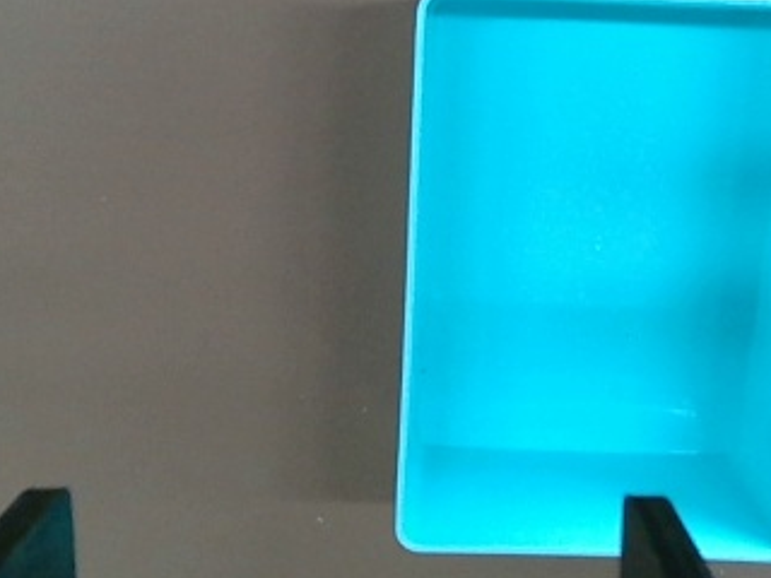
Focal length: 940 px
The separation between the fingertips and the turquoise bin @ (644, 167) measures 44.9 cm.
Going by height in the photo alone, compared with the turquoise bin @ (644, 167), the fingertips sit lower.
